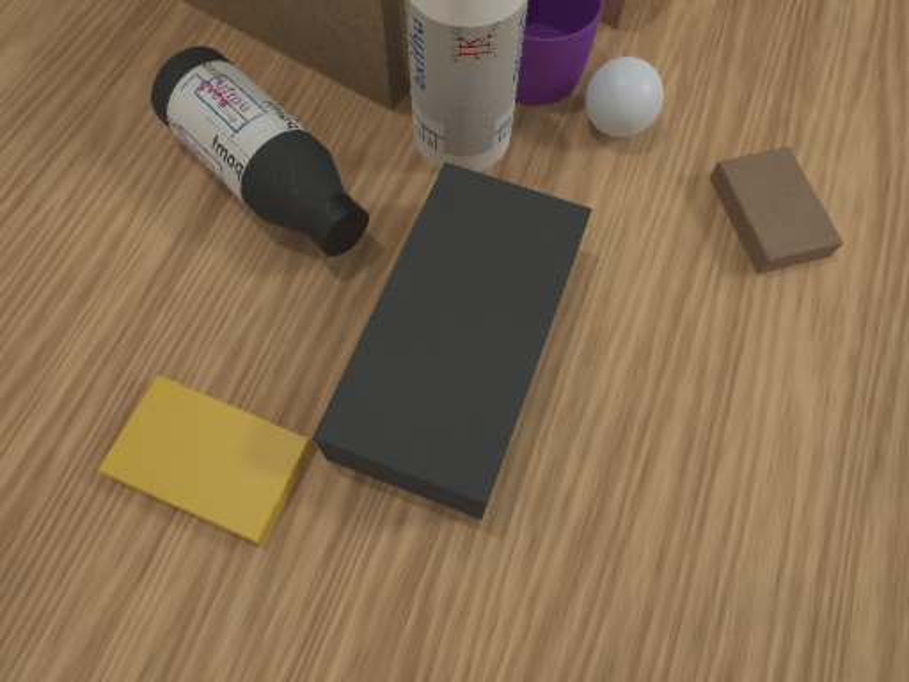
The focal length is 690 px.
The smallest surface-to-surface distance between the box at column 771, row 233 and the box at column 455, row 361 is 8.8 centimeters.
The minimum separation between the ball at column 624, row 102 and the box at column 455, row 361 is 7.0 centimeters.
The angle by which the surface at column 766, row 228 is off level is 1°.
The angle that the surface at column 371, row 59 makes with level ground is 90°.
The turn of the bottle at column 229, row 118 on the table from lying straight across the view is 46°.
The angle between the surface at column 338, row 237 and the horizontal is 89°.
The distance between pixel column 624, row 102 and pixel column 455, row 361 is 17.8 centimeters.
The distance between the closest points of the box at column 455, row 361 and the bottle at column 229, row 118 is 2.7 centimeters.
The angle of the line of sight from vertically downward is 24°.
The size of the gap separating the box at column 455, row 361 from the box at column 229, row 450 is 0.9 centimeters.
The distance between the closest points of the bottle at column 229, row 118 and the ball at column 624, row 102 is 14.1 centimeters.
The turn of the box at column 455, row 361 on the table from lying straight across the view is 69°.
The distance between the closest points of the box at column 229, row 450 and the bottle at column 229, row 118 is 8.6 centimeters.
